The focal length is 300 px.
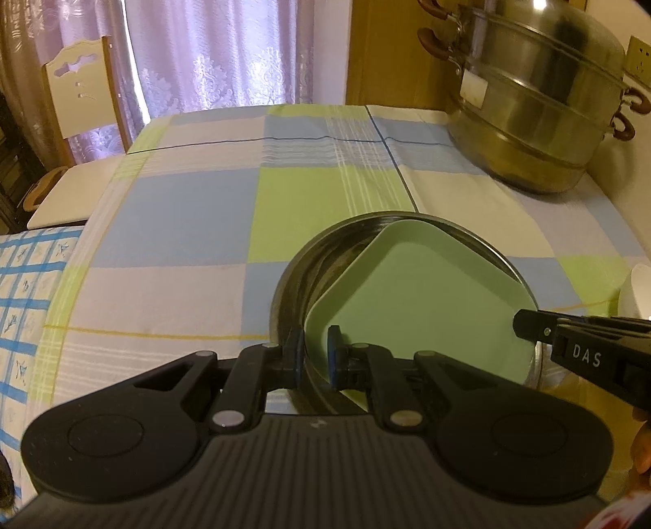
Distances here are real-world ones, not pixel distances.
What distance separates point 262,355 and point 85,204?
3.557 feet

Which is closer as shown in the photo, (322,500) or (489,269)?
(322,500)

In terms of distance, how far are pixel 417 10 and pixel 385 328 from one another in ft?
1.609

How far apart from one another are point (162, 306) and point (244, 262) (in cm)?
8.4

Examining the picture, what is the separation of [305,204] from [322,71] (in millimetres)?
1079

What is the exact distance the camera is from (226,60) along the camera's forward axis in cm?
111.1

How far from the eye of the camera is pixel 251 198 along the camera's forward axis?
323 millimetres

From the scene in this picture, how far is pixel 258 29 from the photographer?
1.016 m

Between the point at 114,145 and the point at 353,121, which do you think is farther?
the point at 114,145

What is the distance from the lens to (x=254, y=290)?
0.250 meters

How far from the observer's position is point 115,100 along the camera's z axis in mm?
870

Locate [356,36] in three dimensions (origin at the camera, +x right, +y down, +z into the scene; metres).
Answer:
(0.065, -0.362, 0.400)

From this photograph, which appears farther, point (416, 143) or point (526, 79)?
point (416, 143)

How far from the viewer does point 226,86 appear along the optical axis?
1.212 m

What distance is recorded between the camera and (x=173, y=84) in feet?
3.778

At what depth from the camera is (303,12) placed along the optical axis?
0.954 meters

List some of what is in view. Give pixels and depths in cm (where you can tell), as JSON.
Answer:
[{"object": "round steel basin", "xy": [301, 293], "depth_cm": 21.7}, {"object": "counter", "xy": [195, 212], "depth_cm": 30.7}, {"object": "pale wooden chair", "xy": [77, 94]}, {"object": "green square plate", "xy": [423, 309], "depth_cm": 17.9}, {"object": "blue-and-white checked cloth", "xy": [25, 293]}]

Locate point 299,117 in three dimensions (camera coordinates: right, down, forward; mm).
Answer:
(-28, -225, 454)
